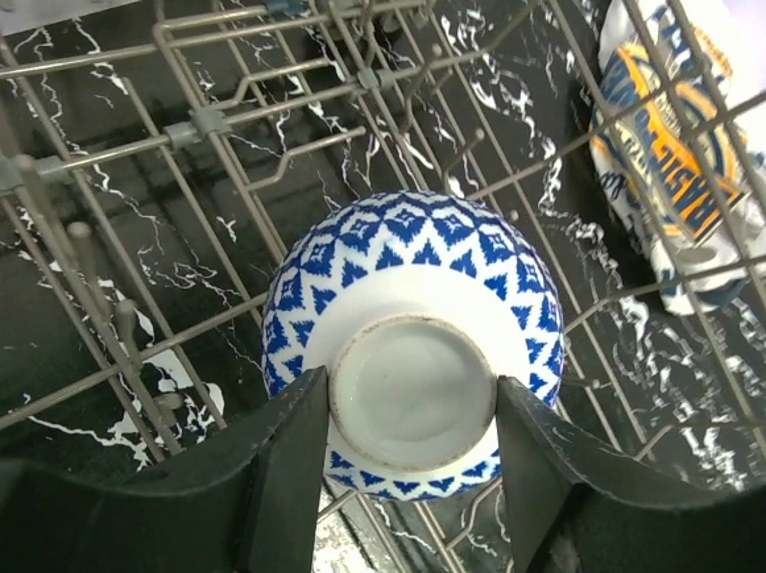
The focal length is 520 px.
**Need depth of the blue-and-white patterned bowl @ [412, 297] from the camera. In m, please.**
The depth is 0.15 m.

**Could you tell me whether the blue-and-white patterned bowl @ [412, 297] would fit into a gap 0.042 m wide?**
no

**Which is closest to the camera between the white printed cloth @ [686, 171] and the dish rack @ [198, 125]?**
The closer one is the dish rack.

